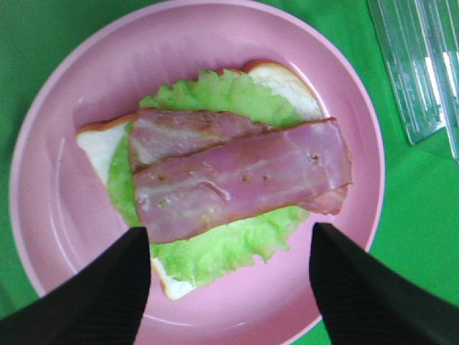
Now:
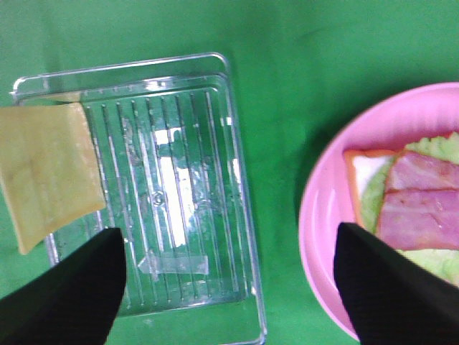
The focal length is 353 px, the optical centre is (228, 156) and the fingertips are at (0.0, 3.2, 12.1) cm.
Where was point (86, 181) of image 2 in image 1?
out of view
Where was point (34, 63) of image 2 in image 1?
out of view
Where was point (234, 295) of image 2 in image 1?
out of view
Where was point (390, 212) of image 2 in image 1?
[148, 197]
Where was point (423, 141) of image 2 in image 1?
[162, 92]
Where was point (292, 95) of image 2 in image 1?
out of view
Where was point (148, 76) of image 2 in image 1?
out of view
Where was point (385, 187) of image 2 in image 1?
[131, 165]
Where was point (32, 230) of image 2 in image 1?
out of view
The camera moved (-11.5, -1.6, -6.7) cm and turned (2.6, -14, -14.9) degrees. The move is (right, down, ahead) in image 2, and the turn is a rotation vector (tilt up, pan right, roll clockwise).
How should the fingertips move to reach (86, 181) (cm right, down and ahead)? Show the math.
Match in image 1: out of view, so can't triangulate
Depth by eye ≈ 26.3 cm
Right of the camera = (x - centre x) · depth / focal length = (86 - 228) · 26.3 / 353 = -10.6 cm
Down from the camera = (y - centre y) · depth / focal length = (181 - 156) · 26.3 / 353 = 1.9 cm
From the fingertips = (right, down, depth) - fingertips = (-10.6, 1.9, 26.3) - (0.0, 3.2, 12.1) = (-10.6, -1.3, 14.2) cm
Between the fingers? no
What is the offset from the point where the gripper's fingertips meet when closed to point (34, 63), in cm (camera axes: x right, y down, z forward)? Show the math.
Match in image 1: out of view, so can't triangulate
Depth by eye ≈ 25.7 cm
Right of the camera ≈ -13.9 cm
Down from the camera ≈ -6.7 cm
From the fingertips = (right, down, depth) - fingertips = (-13.9, -6.7, 25.7) - (0.0, 3.2, 12.1) = (-13.9, -9.9, 13.6) cm
Between the fingers? no
